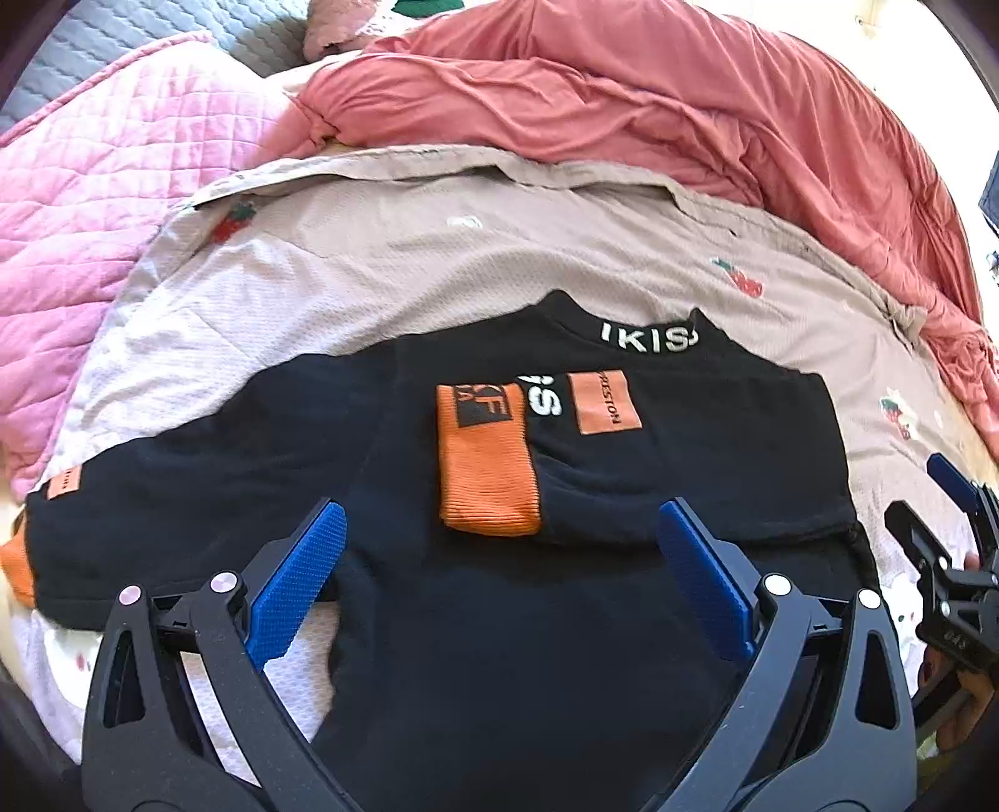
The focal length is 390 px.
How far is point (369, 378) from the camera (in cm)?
23.0
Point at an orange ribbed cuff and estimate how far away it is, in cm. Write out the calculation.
Position in the image: (487, 463)
Opposite edges: (438, 462), (530, 459)
Apparent span = sqrt((530 - 438)**2 + (462 - 459)**2) = 92 px
True span ~ 4.9 cm
Distance = focal length * true span / apparent span = 390 * 4.9 / 92 = 20.8 cm
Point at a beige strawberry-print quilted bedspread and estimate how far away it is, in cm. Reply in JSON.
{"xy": [388, 250], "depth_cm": 31.4}
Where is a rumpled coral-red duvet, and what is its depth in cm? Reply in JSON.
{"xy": [656, 107], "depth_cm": 38.6}
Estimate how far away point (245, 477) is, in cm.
17.7
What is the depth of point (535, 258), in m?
0.304
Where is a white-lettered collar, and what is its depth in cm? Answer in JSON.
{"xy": [647, 338], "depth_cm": 27.7}
